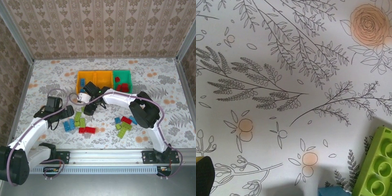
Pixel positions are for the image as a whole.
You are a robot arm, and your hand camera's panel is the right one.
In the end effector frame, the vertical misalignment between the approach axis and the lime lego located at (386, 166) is 0.05 m down.
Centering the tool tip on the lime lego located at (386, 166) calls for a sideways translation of 0.07 m right.
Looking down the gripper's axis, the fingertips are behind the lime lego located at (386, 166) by 0.05 m.
